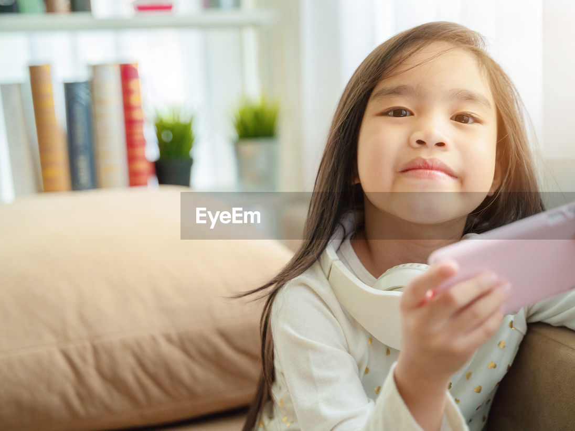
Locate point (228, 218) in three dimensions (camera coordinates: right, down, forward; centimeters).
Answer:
(-12, 1, 122)

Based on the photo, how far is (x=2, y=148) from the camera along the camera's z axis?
1.98 meters

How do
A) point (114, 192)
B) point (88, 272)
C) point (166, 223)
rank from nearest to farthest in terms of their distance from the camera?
point (88, 272) < point (166, 223) < point (114, 192)

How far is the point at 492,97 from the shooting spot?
636mm

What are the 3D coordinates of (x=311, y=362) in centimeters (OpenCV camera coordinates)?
(2, 14, 56)

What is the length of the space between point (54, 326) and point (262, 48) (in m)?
1.46

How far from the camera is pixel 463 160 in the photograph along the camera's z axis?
58cm

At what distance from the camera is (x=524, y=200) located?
70 centimetres

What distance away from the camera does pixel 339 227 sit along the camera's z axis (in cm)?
68

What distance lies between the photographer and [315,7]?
5.44 ft

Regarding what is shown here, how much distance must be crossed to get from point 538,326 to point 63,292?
2.05 ft

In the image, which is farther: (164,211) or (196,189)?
(196,189)

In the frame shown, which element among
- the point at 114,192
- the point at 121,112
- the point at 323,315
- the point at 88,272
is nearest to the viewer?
the point at 323,315

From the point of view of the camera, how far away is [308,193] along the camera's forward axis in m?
1.78

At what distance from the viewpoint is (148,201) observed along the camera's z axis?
1.22 metres

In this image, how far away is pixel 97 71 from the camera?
174 centimetres

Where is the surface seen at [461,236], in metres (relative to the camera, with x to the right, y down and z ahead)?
(0.21, 0.03, 0.71)

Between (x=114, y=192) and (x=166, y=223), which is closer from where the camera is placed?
(x=166, y=223)

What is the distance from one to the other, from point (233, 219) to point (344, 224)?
597 mm

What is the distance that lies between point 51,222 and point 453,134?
75 cm

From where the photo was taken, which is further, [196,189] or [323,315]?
[196,189]

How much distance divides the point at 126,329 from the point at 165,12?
4.24 feet

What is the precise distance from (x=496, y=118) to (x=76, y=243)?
65 cm
